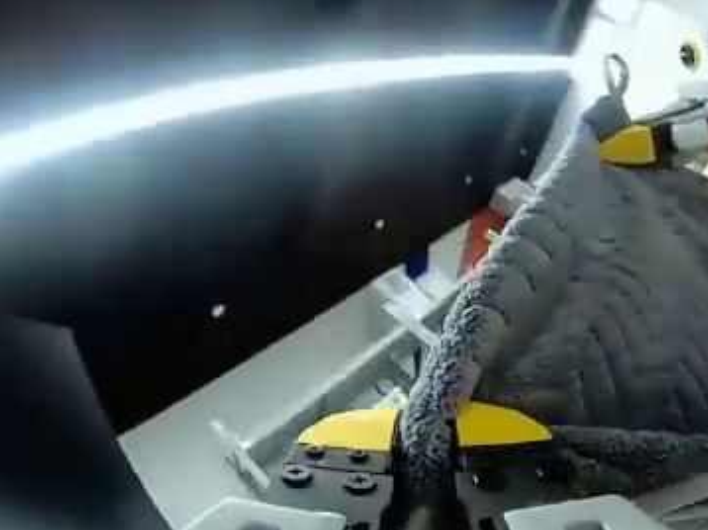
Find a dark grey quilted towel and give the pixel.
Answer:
(707,337)

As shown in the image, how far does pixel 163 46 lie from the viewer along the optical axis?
5.044 feet

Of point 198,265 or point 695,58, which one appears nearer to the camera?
point 695,58

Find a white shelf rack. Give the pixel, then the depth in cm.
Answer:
[351, 378], 273.5 cm

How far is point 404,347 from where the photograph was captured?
3.277m

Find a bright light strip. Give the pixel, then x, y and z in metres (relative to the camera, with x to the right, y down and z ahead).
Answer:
(177, 103), at (-0.750, -0.630, 1.523)

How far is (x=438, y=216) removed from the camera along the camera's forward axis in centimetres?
450.4

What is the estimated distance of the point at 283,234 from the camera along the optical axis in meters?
2.861

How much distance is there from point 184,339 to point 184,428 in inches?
25.93

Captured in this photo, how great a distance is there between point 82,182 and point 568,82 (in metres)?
6.030

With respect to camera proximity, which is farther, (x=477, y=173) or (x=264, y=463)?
(x=477, y=173)

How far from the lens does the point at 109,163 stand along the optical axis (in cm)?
168.6

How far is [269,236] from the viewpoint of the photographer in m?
2.775

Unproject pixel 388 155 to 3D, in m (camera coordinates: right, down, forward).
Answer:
(0.262, -0.854, 3.183)

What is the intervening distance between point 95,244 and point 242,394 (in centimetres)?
161.4

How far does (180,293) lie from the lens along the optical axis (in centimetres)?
245.9

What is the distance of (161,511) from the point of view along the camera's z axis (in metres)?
2.158

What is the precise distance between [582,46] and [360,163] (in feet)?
14.221

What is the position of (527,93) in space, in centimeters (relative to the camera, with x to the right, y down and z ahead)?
(200.1, -199.7, 431.2)

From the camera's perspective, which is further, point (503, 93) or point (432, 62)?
point (503, 93)
